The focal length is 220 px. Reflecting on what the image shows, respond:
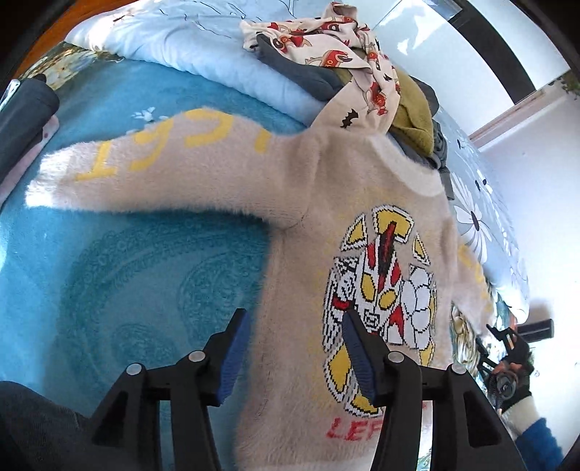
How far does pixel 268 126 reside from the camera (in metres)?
0.28

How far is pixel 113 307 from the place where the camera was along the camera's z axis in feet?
0.45

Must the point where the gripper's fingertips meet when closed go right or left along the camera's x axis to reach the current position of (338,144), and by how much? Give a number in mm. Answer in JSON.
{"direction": "right", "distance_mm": 57}

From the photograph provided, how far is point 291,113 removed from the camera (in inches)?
11.57

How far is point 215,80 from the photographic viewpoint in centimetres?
26.0

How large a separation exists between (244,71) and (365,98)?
0.19m

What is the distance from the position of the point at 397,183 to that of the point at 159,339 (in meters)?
0.32

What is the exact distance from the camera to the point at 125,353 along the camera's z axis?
0.427 feet

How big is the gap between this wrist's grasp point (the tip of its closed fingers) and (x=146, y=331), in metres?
0.12

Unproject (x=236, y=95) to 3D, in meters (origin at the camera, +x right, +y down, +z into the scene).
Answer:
(-0.089, -0.245, 0.275)

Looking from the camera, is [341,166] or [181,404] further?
[341,166]

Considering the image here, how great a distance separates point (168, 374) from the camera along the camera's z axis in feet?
0.21

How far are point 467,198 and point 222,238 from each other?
1.657 feet

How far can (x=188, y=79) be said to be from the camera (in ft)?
0.81

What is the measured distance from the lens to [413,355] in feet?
0.71

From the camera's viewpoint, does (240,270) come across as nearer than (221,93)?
Yes

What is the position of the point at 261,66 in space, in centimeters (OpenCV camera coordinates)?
(-4.8, -28.2, 24.7)

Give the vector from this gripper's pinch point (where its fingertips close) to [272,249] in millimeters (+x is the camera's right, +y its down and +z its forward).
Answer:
(-20, -38, 84)

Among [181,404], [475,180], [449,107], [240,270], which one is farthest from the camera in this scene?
[449,107]

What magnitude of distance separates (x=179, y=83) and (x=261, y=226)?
286 mm

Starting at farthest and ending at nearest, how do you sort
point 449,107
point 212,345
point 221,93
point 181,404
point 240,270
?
point 449,107, point 221,93, point 240,270, point 212,345, point 181,404

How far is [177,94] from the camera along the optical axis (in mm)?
235

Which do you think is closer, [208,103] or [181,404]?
[181,404]

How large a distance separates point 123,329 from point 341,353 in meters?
0.19

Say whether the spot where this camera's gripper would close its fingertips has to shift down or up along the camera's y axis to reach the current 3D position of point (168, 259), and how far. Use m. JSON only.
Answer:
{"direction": "up", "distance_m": 0.029}

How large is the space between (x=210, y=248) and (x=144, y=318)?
8.7 cm

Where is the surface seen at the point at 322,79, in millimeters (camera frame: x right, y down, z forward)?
(41, -241, 238)
